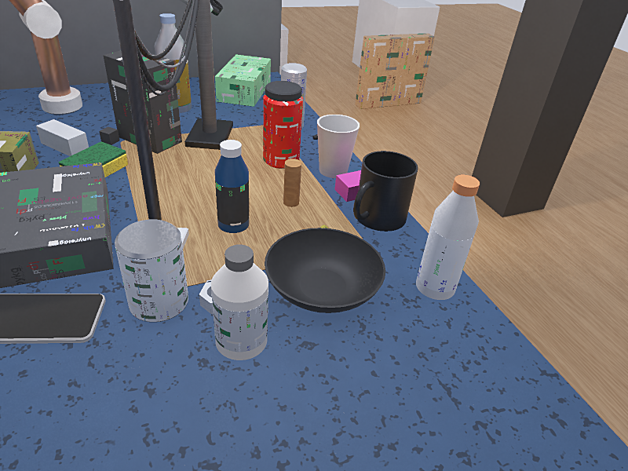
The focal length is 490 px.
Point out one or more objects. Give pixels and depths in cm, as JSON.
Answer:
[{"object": "mug", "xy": [384, 191], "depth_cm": 75.2}, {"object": "block", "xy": [109, 136], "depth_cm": 95.0}, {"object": "can", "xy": [152, 269], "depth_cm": 55.3}, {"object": "bottle", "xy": [240, 305], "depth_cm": 51.9}]

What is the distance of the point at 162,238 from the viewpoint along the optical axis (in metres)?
0.567

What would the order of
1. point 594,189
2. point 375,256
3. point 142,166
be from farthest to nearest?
point 594,189, point 375,256, point 142,166

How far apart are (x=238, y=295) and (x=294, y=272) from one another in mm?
185

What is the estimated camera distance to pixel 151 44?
1.215 meters

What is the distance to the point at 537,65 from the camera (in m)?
1.927

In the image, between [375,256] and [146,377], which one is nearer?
[146,377]

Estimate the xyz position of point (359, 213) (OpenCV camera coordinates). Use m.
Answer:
(0.070, -0.034, 0.760)

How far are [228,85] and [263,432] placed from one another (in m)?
0.853

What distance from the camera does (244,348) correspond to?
562 mm

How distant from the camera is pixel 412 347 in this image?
0.607m

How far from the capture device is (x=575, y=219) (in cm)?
229.6

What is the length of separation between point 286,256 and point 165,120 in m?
0.417

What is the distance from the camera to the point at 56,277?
656mm

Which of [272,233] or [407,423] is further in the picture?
[272,233]

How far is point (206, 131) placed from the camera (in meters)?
0.996

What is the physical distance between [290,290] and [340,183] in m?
0.273

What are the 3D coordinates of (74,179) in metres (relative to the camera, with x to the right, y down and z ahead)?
(-0.369, -0.086, 0.752)
